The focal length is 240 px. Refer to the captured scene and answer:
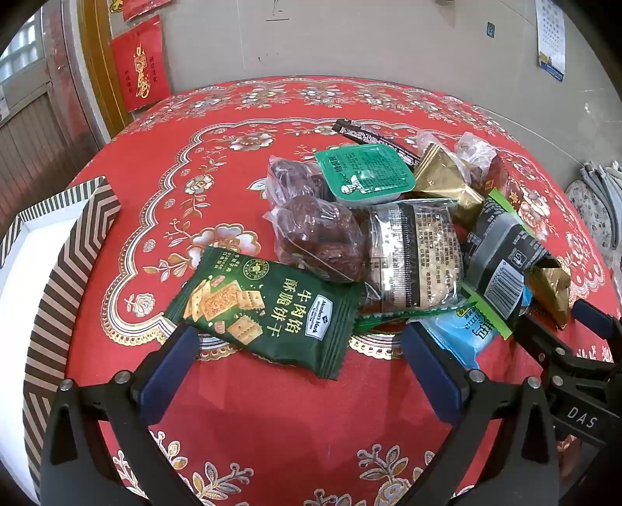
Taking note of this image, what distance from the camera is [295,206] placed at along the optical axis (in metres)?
0.112

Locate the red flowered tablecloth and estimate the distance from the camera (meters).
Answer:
(240,393), 0.097 meters

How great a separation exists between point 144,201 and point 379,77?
0.585m

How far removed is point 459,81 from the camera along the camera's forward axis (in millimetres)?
409

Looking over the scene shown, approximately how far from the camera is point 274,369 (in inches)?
4.09

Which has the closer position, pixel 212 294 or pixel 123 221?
pixel 212 294

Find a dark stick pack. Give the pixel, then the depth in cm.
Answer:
[373,134], 15.0 cm

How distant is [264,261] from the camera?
128mm

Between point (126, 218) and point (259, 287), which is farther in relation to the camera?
point (126, 218)

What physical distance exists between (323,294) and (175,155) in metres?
0.233

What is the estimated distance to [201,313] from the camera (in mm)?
110

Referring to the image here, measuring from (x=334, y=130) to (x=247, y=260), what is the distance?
10.4 cm

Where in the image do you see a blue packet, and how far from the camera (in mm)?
[462,331], 94 mm

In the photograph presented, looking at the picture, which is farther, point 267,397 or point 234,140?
point 234,140

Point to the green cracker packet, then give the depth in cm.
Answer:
(268, 307), 11.1 cm

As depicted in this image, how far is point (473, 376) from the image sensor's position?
0.060 meters

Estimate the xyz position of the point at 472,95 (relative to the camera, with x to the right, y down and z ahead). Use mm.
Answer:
(492, -452, 427)

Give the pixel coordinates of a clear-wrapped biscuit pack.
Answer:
[416, 253]

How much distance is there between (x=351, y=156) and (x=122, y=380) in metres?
0.159

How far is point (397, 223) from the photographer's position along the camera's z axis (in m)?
0.107

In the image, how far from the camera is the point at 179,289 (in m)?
0.129

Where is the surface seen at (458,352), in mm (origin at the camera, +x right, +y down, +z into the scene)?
(77, 47, 90)

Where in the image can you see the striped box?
[73, 249]
